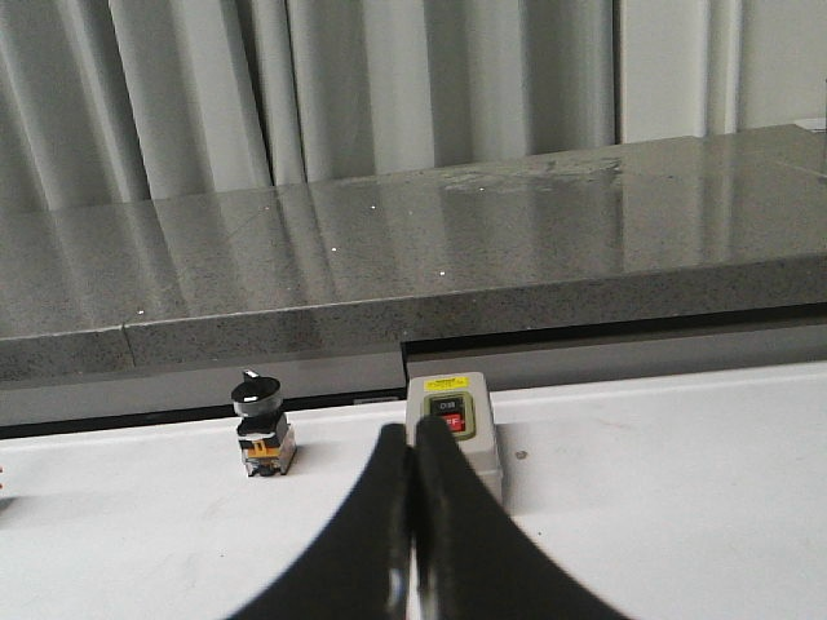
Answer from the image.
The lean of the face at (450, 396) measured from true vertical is 87°.
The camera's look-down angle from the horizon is 22°.
